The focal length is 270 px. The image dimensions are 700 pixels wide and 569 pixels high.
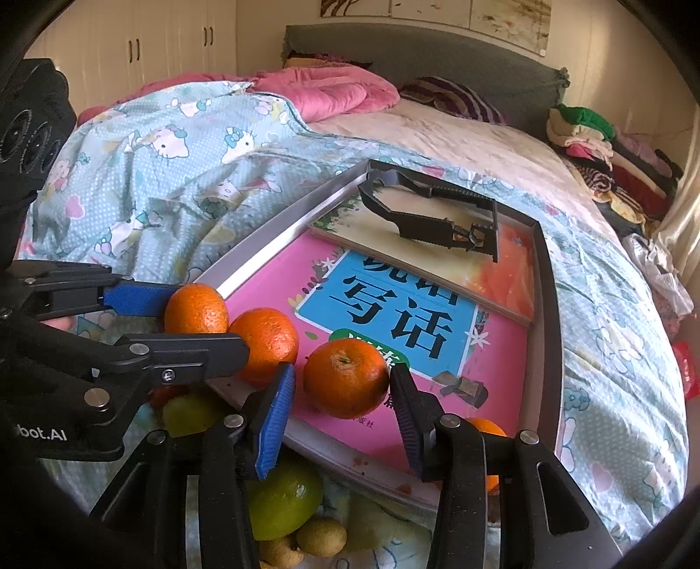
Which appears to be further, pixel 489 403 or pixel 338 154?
pixel 338 154

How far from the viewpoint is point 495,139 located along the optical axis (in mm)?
769

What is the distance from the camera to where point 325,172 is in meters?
0.33

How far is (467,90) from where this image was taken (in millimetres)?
1038

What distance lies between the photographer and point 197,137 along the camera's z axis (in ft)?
1.06

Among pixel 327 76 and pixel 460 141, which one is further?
pixel 327 76

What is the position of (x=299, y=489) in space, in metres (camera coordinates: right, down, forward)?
(-0.019, 0.079, 0.092)

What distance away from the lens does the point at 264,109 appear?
1.378 feet

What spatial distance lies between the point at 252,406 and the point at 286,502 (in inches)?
1.80

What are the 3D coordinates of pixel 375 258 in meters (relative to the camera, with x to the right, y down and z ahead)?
(0.025, -0.034, 0.221)

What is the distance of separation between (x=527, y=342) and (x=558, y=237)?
25.1cm

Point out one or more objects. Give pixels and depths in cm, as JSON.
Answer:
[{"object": "green apple", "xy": [285, 504], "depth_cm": 8.5}]

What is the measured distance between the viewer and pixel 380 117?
2.343 feet

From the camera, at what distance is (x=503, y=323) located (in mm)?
180

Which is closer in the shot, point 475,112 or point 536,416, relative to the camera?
point 536,416

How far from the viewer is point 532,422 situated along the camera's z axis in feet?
0.40

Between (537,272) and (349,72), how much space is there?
1422mm
